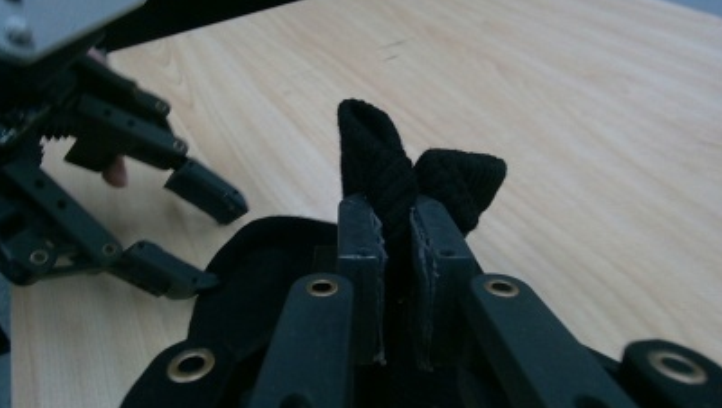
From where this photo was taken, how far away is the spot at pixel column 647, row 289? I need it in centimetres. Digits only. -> 18.8
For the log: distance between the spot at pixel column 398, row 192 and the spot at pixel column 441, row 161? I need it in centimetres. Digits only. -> 1.8
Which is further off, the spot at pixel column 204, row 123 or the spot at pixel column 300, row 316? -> spot at pixel column 204, row 123
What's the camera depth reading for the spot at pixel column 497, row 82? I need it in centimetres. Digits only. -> 31.4
